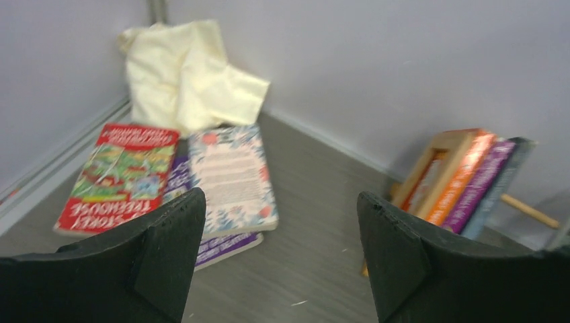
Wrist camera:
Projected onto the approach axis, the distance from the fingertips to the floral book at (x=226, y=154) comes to 25.7 cm.
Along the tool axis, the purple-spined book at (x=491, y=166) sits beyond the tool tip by 16.1 cm.
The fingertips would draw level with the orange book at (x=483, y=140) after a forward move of 18.6 cm.
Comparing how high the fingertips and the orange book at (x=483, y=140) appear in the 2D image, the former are lower.
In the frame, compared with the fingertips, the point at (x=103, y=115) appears higher.
